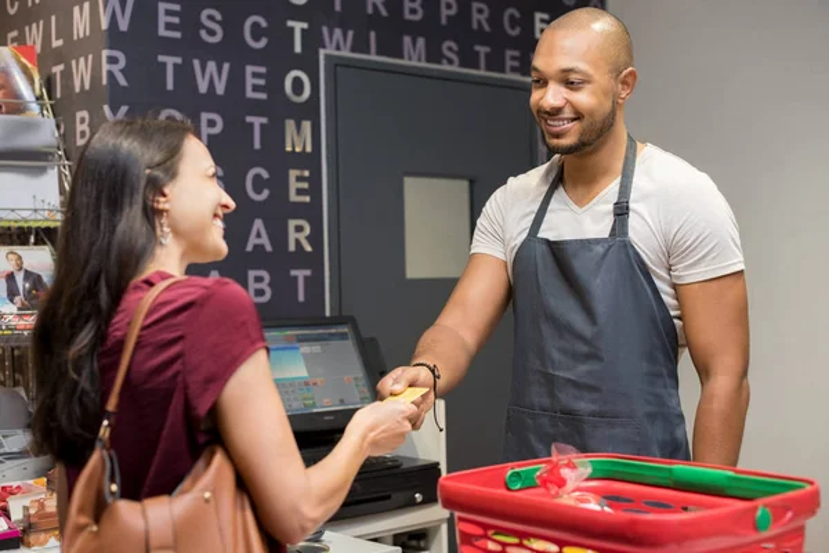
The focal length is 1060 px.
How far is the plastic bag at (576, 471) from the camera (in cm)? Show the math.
Opposite edges: (538, 470), (610, 509)
Physical size ≈ 10.8 cm
Apparent size = sqrt((610 - 538)^2 + (509 - 470)^2) = 82 px
Depth = focal length * physical size / apparent size = 1060 * 10.8 / 82 = 139.6 cm
